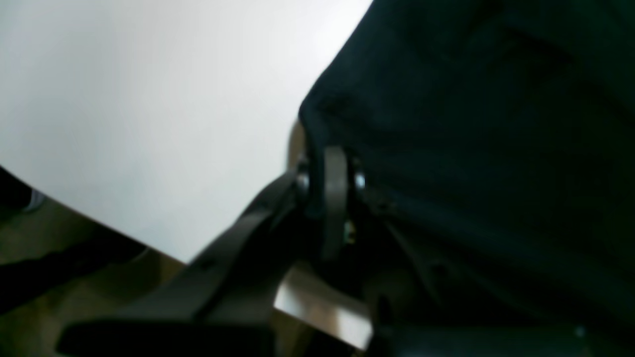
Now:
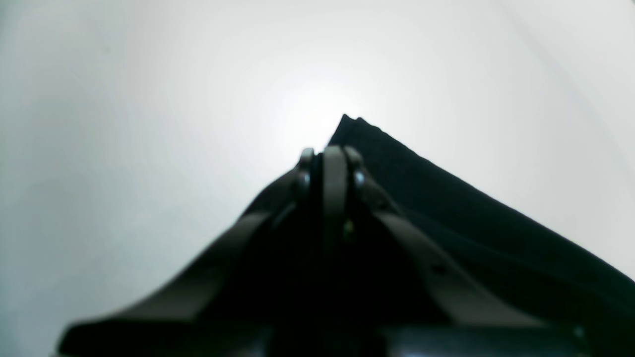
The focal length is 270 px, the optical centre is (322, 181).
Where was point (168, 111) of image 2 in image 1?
out of view
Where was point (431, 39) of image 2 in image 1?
out of view
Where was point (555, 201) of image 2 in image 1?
out of view
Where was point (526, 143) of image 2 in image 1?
out of view
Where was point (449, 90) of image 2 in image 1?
out of view
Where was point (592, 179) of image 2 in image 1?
out of view
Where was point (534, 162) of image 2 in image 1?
out of view
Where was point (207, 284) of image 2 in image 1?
on the gripper
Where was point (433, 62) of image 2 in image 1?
out of view
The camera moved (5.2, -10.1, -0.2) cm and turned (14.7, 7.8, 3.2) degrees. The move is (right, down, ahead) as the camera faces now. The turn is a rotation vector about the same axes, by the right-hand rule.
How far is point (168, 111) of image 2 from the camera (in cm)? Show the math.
Same point in image 1: out of view, so can't triangulate
Depth ≈ 19.0 cm
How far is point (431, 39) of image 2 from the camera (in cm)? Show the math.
Same point in image 1: out of view, so can't triangulate
Depth ≈ 21.5 cm
